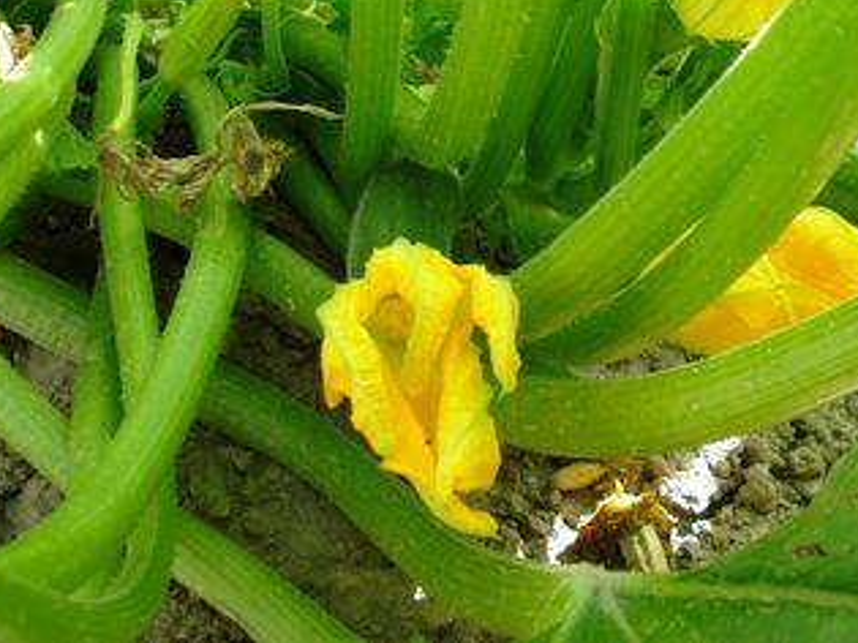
Input: Is the gap between the camera and the thick green stem at column 780, row 355 smaller than 1 m?
Output: Yes
Input: how far away is the wilted yellow flower at column 423, row 371 from the camera in this shot
No need to be exact.
Output: 0.85 m
Input: Between pixel column 363, row 385 and the thick green stem at column 780, row 355, how far is it? No need to be exact.
Output: 0.13 m
Input: Who's closer to the camera, pixel column 366, row 227 or pixel column 162, row 437?
Output: Pixel column 162, row 437
Input: depth of pixel column 832, row 347
No need to be exact.
Output: 0.85 m
Input: Could you estimate how far pixel column 363, row 385 is from the camera? No need to be exact.
Output: 0.83 m
Input: Pixel column 162, row 437 is how far from the wilted yellow flower at column 423, row 371? No need to be exact.
Output: 0.08 m
